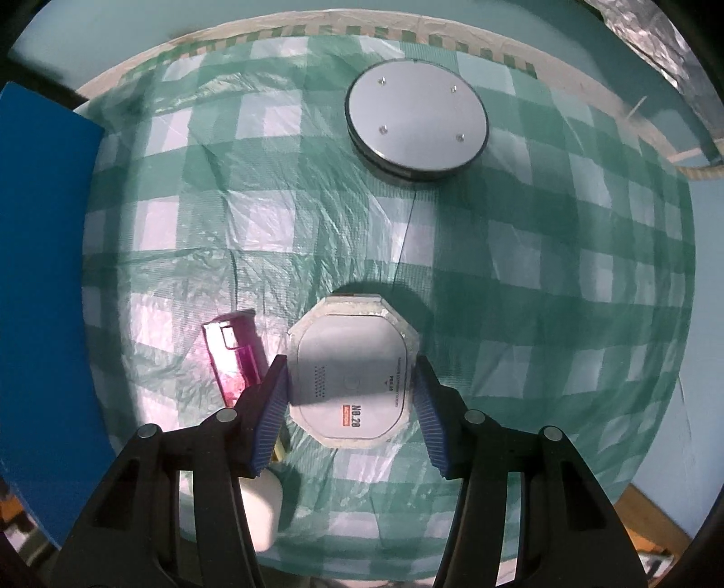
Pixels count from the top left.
**Estimate the distance that separates pixel 487,159 and pixel 473,192. Measure in centimetres.**
2.1 cm

**Distance of pixel 373,282 from the lens? Measure in centimetres.**
12.4 cm

**What depth does the camera see pixel 192,99 at? Measure in centimetres.**
11.8 cm

**Estimate the camera's range to pixel 383,223. Measure in centimetres.**
12.2 cm

